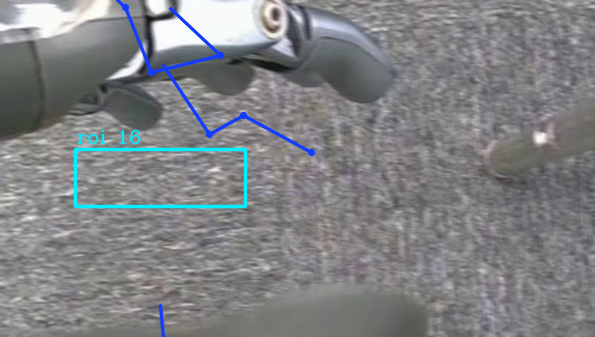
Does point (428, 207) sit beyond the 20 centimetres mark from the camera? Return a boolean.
True
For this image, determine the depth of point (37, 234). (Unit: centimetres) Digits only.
49.6
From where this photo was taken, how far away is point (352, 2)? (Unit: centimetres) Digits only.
54.1
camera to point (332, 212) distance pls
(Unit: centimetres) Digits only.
53.2
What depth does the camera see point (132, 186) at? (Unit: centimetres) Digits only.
50.9
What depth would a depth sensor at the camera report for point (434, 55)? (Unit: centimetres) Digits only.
54.9
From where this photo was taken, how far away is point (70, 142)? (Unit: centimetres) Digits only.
50.1
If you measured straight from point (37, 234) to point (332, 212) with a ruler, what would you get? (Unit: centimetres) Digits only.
25.6
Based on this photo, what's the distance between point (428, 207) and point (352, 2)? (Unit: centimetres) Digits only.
19.0
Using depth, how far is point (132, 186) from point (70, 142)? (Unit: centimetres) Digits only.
6.4
